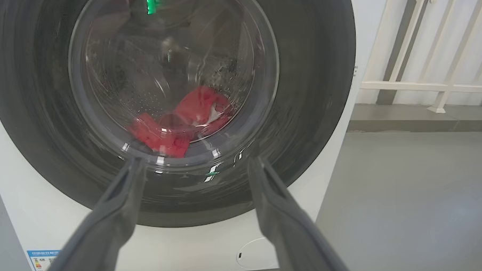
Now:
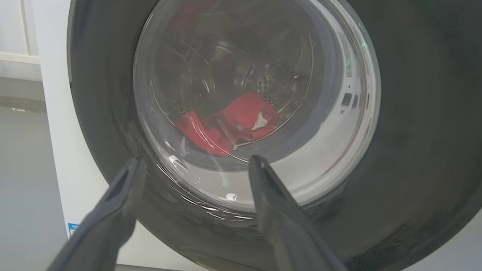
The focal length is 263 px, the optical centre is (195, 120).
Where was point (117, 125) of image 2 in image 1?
[57, 138]
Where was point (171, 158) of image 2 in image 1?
hidden
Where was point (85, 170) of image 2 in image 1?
[33, 192]
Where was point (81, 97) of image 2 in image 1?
[10, 113]
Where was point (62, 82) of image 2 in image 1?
out of view
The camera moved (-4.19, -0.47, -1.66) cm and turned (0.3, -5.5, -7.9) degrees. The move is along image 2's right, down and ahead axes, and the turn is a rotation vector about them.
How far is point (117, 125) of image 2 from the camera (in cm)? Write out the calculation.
In image 1: (57, 138)
Lens distortion: small
With the camera's turn undone = (57, 138) rotated by (-0.3, 5.5, 7.9) degrees = (86, 122)
Disparity in x = 86 - 117 = -31 px
Pixels from centre = 86 - 195 = -109 px
Depth = (focal length × move right - pixels from centre × move ahead) / disparity = (263 × (-4.19) - (-109) × (-1.66)) / (-31) = (-1101.97 - 180.94) / (-31) = -1282.91 / (-31) = 41.4 cm
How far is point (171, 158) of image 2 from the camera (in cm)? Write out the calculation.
In image 1: hidden, so can't triangulate
Estimated depth ≈ 45.9 cm
